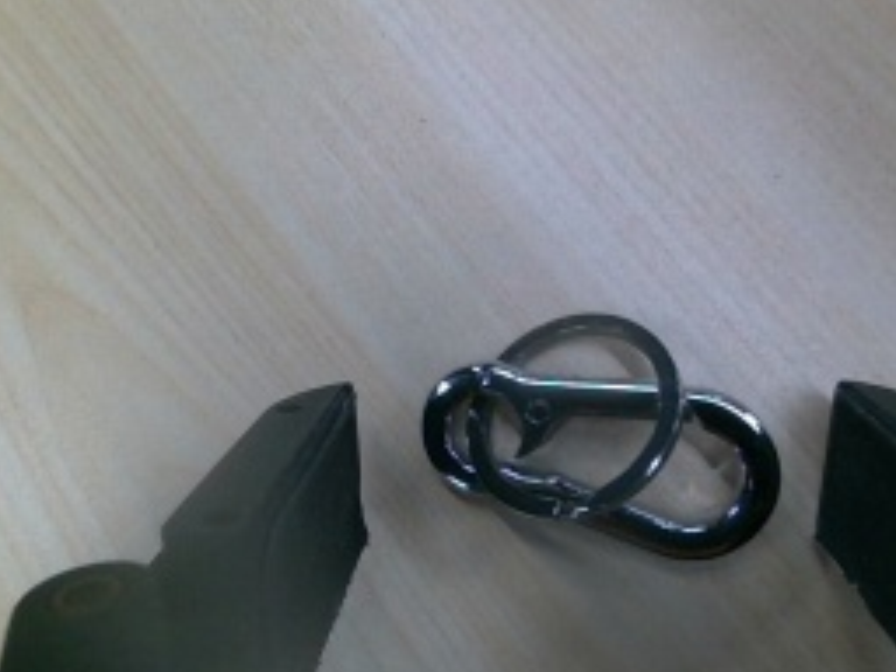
Input: Set the gripper width for the small silver carabiner clip at pixel 547,400: how wide is it (millimetres)? No need to be exact. Tell me briefly.
Output: 28 millimeters or so.
Input: What's the depth to the small silver carabiner clip at pixel 547,400 (millimetres)? No need to be exact. Tell me briefly.
Output: I'd say 106 millimeters.
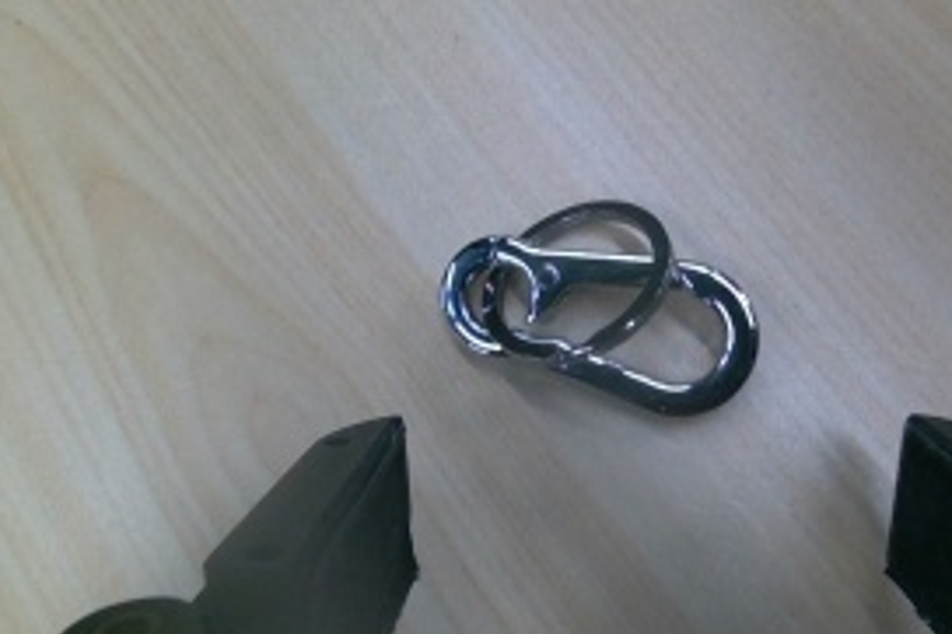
Input: What's the depth to the small silver carabiner clip at pixel 498,257 (millimetres)? No need to be exact. Tell me briefly.
Output: I'd say 118 millimeters.
